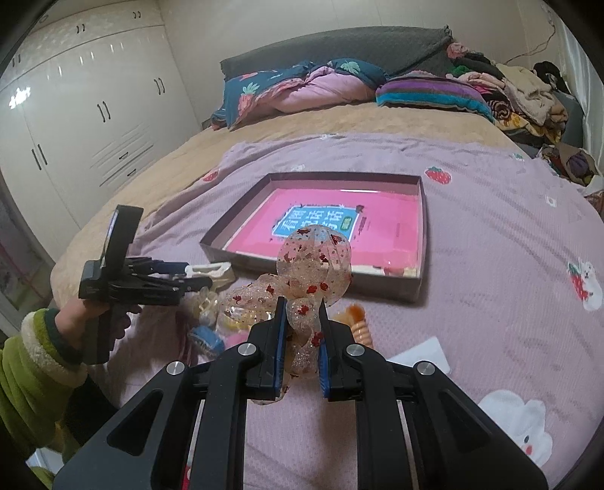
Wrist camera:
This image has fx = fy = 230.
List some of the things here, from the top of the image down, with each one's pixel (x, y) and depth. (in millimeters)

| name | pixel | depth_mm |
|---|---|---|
| striped purple pillow | [415, 89] | 832 |
| blue floral pillow | [239, 92] | 1133 |
| pink box | [382, 216] | 339 |
| white card | [430, 350] | 171 |

